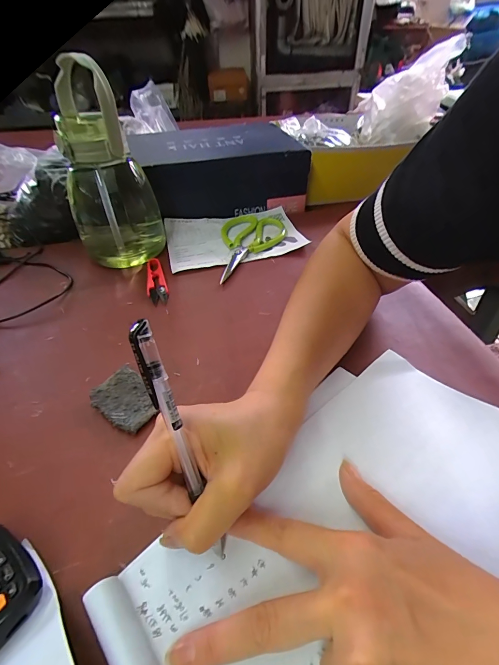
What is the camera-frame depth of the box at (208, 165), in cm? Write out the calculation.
Edges: (143, 169), (311, 154)
True size across the line of sight ≈ 31.9 cm
Size in the image = sqrt((311 - 143)^2 + (169 - 154)^2) = 169 px
Focal length ≈ 340 px
Distance = focal length * true size / size in the image = 340 * 31.9 / 169 = 64.2 cm
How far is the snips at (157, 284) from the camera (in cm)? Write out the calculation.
Edges: (152, 258), (164, 304)
True size across the line of sight ≈ 6.4 cm
Size in the image = sqrt((164 - 152)^2 + (304 - 258)^2) = 48 px
Distance = focal length * true size / size in the image = 340 * 6.4 / 48 = 45.3 cm
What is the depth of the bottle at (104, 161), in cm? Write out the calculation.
Edges: (62, 53), (134, 267)
True size across the line of sight ≈ 30.5 cm
Size in the image = sqrt((134 - 62)^2 + (267 - 53)^2) = 226 px
Distance = focal length * true size / size in the image = 340 * 30.5 / 226 = 45.9 cm
